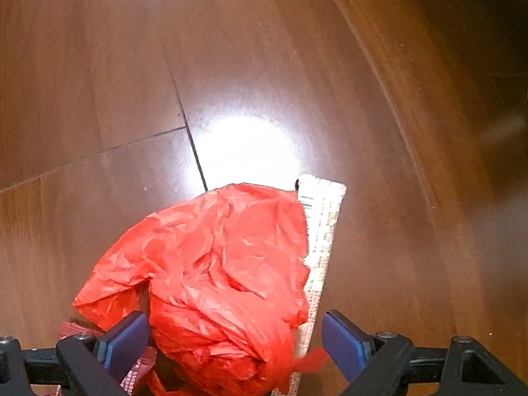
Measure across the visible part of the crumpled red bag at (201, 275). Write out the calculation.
Real size ≈ 10.5 cm
Endpoints: (156, 211), (279, 387)
Size in pixels = √((279 − 156)² + (387 − 211)²) = 215 px
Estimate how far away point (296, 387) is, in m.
0.194
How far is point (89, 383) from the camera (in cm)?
7.3
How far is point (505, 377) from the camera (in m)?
0.064
